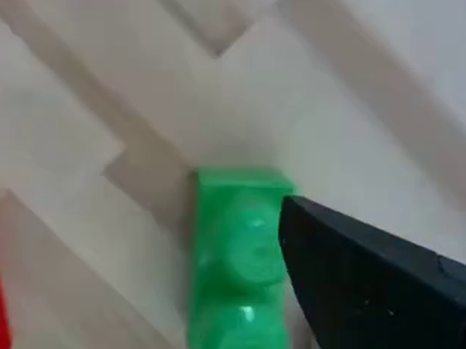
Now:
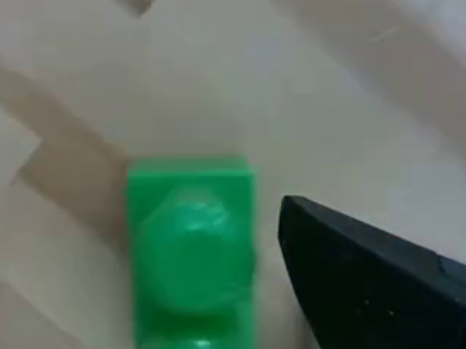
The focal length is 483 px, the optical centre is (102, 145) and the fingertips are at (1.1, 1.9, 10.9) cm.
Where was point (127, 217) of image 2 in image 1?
[195, 212]
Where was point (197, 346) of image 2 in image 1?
[243, 311]
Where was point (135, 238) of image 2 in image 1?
[202, 229]
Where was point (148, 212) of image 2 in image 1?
[219, 210]
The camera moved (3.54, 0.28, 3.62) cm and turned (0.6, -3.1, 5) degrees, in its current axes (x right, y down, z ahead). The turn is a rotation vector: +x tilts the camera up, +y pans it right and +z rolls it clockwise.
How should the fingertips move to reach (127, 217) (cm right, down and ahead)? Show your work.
Match in image 1: (195, 212)
Lens distortion: small
With the camera's turn undone = (195, 212) rotated by (-0.6, 3.1, -5) degrees = (228, 208)
Parallax in x = 228 - 127 = 101 px
Pixels from centre = 228 - 102 = 126 px
Depth = (focal length * move right - pixels from centre * move ahead) / parallax = (483 * 3.54 - 126 * 3.62) / 101 = (1709.82 - 456.12) / 101 = 1253.7 / 101 = 12.4 cm
Right of the camera = (x - centre x) * depth / focal length = (127 - 102) * 12.4 / 483 = 0.6 cm
Down from the camera = (y - centre y) * depth / focal length = (217 - 145) * 12.4 / 483 = 1.8 cm
From the fingertips = (right, down, depth) - fingertips = (0.6, 1.8, 12.4) - (1.1, 1.9, 10.9) = (-0.5, -0.1, 1.5) cm
If I closed now, would that point be between the fingertips? maybe
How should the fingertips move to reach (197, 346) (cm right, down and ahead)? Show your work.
Match in image 1: (243, 311)
Lens distortion: small
With the camera's turn undone = (243, 311) rotated by (-0.6, 3.1, -5) degrees = (287, 305)
Parallax in x = 287 - 197 = 90 px
Pixels from centre = 287 - 102 = 185 px
Depth = (focal length * move right - pixels from centre * move ahead) / parallax = (483 * 3.54 - 185 * 3.62) / 90 = (1709.82 - 669.7) / 90 = 1040.12 / 90 = 11.6 cm
Right of the camera = (x - centre x) * depth / focal length = (197 - 102) * 11.6 / 483 = 2.3 cm
Down from the camera = (y - centre y) * depth / focal length = (346 - 145) * 11.6 / 483 = 4.8 cm
From the fingertips = (right, down, depth) - fingertips = (2.3, 4.8, 11.6) - (1.1, 1.9, 10.9) = (1.2, 2.9, 0.7) cm
If I closed now, would that point be between the fingertips? no
